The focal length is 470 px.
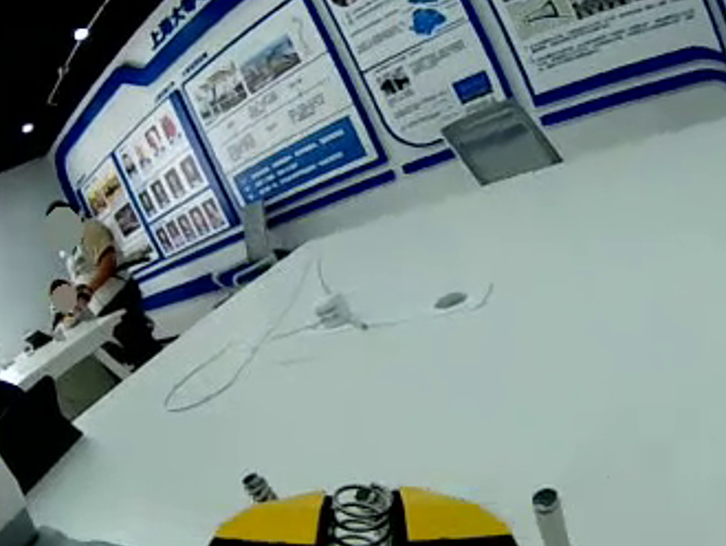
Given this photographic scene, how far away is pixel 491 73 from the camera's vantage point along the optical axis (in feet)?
6.462

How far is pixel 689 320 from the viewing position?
0.963 feet

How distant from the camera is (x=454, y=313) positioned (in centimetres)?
50.7

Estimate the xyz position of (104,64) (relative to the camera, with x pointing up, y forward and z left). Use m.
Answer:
(1.718, 3.113, 2.134)

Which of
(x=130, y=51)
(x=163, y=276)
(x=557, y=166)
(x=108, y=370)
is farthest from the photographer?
(x=163, y=276)

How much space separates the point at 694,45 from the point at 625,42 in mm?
329

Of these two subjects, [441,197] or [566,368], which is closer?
[566,368]

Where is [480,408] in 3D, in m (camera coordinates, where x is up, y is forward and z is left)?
(-0.103, 0.333, -0.089)

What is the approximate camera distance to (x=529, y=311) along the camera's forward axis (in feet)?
1.429

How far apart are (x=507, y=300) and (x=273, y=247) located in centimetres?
277.0

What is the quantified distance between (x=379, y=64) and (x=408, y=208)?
2.605 ft

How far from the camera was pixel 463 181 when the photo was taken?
2.306m

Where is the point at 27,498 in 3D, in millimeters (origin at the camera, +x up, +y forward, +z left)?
(-333, 491, 497)

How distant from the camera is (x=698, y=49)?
1.445m

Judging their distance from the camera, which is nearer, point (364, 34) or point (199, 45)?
point (364, 34)

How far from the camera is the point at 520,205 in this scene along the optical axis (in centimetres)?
79.4

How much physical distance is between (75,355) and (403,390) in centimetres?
211.0

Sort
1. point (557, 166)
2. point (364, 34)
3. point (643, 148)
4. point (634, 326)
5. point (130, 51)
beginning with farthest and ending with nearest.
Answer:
point (130, 51), point (364, 34), point (557, 166), point (643, 148), point (634, 326)

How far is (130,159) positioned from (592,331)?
3880mm

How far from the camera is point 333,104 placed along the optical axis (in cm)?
242.4

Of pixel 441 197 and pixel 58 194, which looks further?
pixel 58 194

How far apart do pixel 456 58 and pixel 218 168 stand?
1792 mm

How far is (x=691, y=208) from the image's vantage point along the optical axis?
0.458 meters
